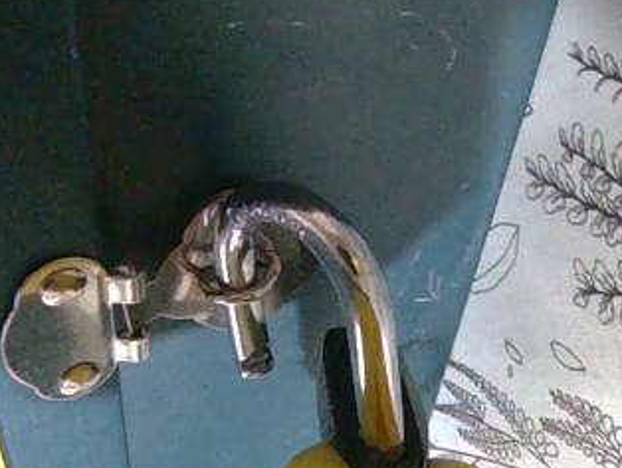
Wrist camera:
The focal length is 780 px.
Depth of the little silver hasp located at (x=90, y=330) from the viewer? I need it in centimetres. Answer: about 9.5 cm
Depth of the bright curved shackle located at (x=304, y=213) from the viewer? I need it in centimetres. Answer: about 8.6 cm
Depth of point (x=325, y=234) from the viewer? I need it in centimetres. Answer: about 8.6 cm
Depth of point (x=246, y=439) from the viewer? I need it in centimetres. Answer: about 12.6 cm
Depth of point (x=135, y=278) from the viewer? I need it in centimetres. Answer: about 9.2 cm
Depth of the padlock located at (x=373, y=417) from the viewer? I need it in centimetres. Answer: about 9.0 cm
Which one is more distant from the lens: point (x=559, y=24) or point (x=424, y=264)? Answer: point (x=424, y=264)
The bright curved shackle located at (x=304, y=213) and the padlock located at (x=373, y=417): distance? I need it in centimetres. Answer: about 2.5 cm
